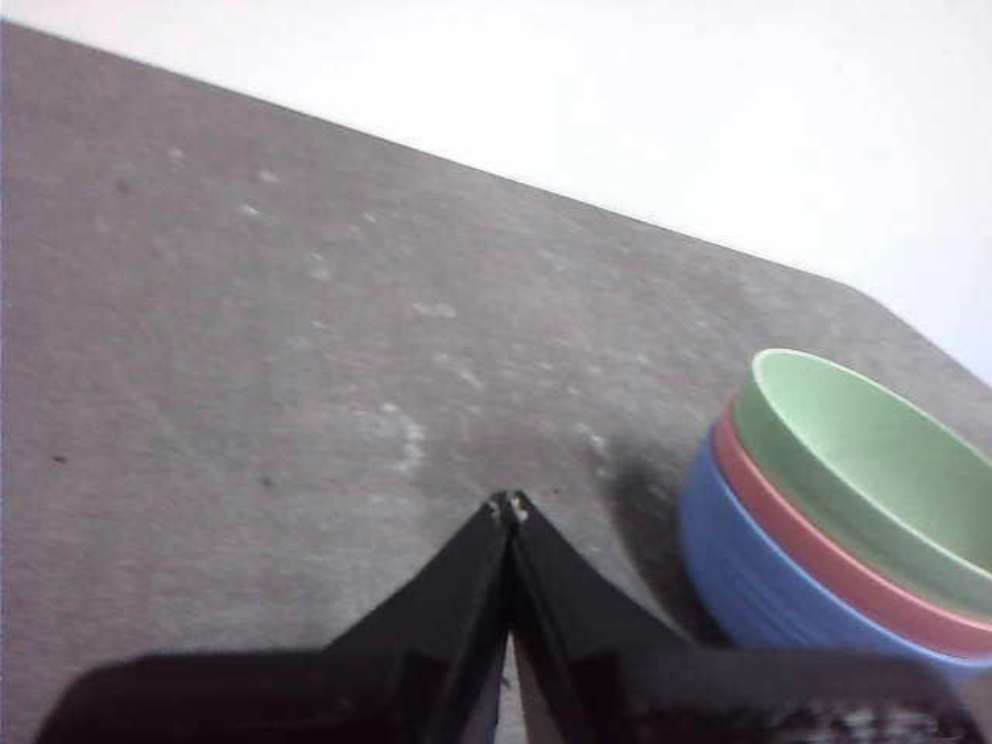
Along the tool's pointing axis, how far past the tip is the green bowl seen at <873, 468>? Approximately 21.3 cm.
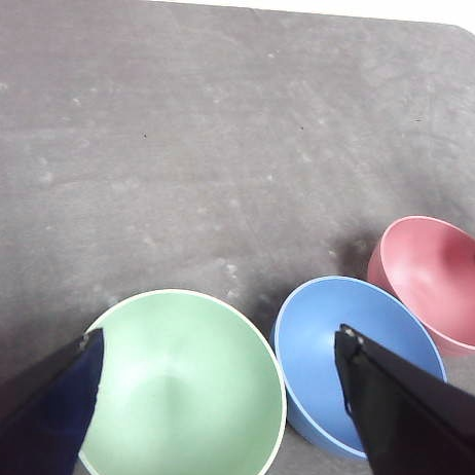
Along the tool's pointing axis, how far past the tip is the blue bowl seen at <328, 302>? Approximately 26.7 cm.
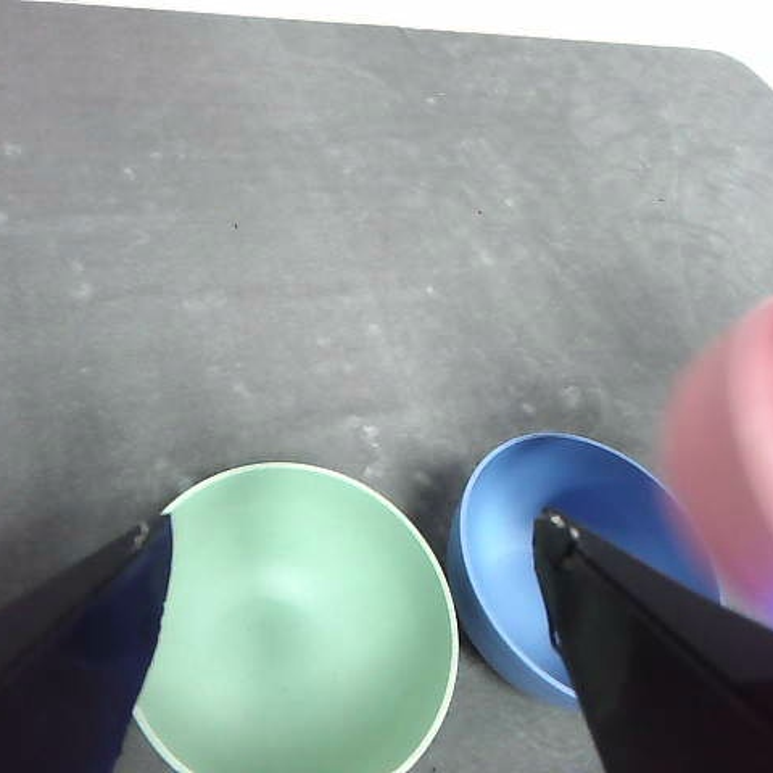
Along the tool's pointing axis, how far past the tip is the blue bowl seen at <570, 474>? Approximately 27.1 cm.
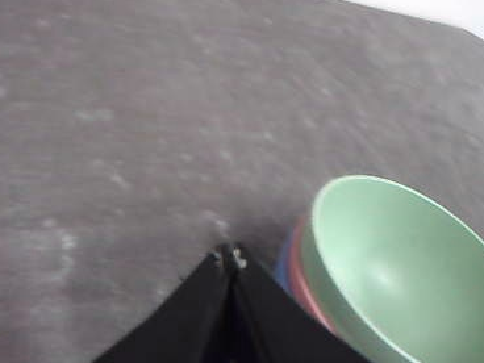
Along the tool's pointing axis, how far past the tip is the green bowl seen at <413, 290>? Approximately 24.2 cm.
